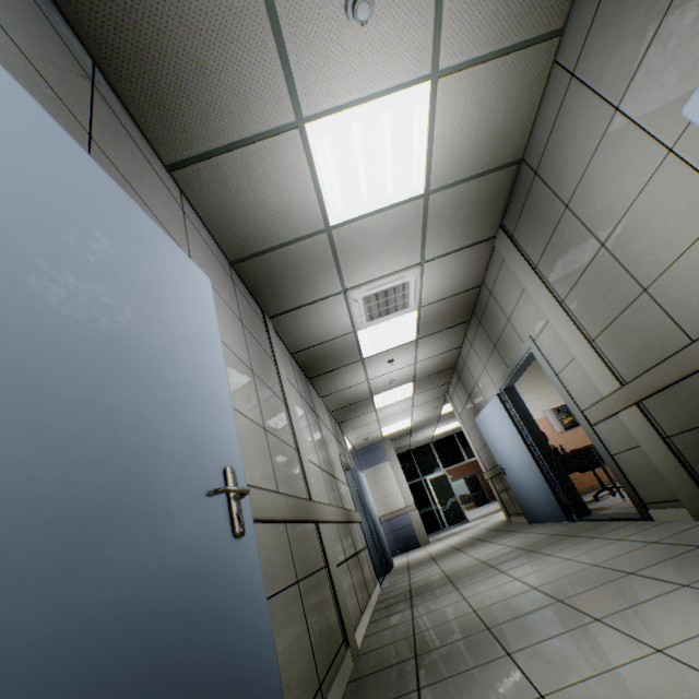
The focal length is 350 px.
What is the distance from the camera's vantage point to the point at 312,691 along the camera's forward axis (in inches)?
68.8

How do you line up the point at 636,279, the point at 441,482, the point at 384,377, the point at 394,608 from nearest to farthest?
the point at 636,279, the point at 394,608, the point at 384,377, the point at 441,482

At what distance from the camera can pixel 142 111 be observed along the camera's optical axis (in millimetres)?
2107

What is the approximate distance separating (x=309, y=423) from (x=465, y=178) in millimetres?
3324

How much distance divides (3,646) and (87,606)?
0.42ft

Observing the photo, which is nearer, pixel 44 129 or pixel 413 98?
pixel 44 129

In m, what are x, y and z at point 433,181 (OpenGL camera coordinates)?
(0.78, 1.56, -3.25)

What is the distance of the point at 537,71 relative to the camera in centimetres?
268

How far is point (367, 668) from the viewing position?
7.70 ft

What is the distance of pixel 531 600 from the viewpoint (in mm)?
2479

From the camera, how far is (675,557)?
2266 mm

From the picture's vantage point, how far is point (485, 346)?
586cm

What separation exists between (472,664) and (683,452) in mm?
2376

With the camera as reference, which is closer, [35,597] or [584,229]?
[35,597]

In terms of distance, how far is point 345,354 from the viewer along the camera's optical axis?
5641 millimetres

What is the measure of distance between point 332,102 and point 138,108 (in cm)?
122

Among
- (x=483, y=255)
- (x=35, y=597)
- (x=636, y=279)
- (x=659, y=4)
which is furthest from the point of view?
(x=483, y=255)

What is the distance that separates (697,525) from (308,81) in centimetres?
434

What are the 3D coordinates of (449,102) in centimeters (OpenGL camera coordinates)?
(76, 188, -266)

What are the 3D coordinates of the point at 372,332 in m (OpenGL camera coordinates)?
(0.36, 0.26, -5.32)

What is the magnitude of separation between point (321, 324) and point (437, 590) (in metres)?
3.39

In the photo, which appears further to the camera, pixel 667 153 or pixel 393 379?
pixel 393 379

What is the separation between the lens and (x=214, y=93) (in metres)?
2.14
